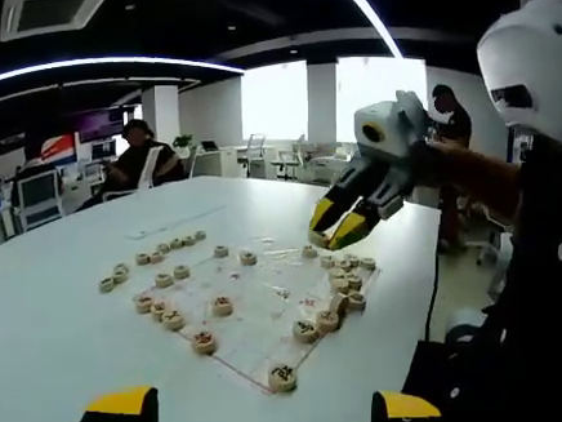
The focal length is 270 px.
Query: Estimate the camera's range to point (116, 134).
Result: 2.7 m from the camera.
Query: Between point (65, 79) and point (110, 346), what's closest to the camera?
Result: Point (110, 346), I think.
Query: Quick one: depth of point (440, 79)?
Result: Depth: 3.6 m.
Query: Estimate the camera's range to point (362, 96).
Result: I'd say 4.3 m.
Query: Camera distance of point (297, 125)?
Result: The camera is 5.0 m from point (297, 125).
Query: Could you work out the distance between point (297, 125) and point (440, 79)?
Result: Best guess: 2.8 m.
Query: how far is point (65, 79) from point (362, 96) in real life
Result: Just about 5.1 m.
